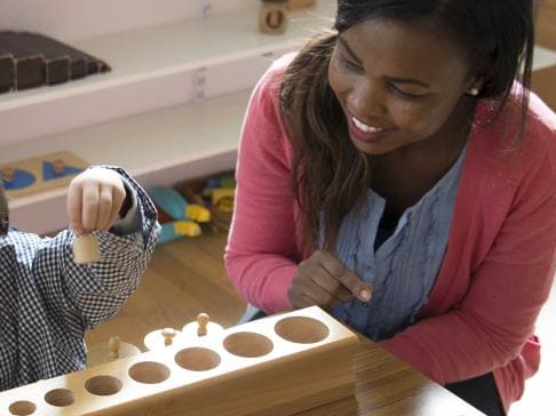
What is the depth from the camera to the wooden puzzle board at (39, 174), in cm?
285.2
